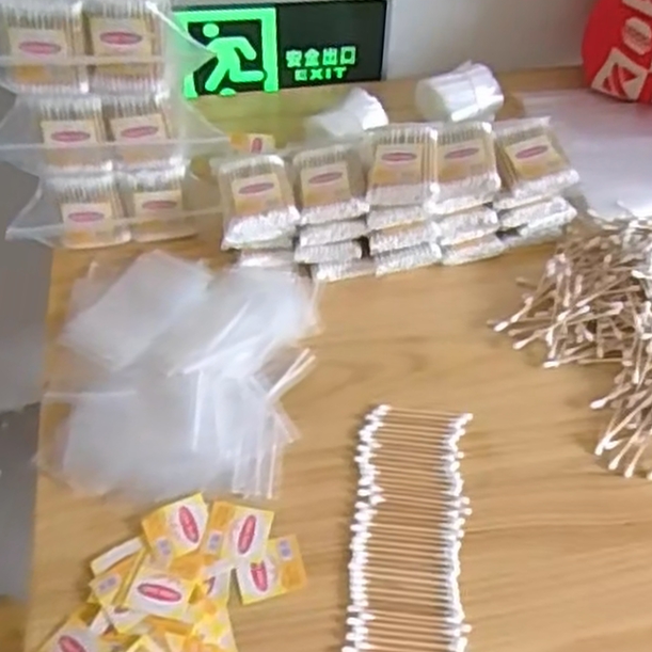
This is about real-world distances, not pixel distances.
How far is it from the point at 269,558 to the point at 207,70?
51.8cm

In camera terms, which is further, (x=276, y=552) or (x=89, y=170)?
(x=89, y=170)

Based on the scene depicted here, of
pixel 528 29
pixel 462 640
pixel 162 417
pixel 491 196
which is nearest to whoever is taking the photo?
pixel 462 640

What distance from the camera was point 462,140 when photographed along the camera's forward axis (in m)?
0.703

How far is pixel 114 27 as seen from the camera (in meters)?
0.621

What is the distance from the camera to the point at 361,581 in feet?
1.836

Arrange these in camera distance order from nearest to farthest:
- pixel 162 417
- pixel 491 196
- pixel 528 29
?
pixel 162 417 < pixel 491 196 < pixel 528 29

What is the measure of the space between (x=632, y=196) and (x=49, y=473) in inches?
21.77

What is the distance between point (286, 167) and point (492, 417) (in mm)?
270

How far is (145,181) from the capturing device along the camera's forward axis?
0.713m

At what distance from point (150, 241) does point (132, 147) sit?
0.094m

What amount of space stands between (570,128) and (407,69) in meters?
0.185

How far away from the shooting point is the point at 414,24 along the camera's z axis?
868 mm

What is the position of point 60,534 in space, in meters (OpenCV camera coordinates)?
(-0.174, 0.137, 0.583)

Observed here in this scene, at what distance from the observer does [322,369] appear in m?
0.667

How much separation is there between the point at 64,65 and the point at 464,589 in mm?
464

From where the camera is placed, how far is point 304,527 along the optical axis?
1.929 ft

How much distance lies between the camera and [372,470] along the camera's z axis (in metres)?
0.610

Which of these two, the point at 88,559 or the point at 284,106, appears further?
the point at 284,106

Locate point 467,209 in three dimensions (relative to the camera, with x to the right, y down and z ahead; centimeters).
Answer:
(11.9, -9.7, 70.4)

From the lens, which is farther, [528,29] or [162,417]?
[528,29]

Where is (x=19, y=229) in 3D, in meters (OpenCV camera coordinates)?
(-0.253, -0.080, 0.731)

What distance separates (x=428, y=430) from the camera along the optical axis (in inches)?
24.67
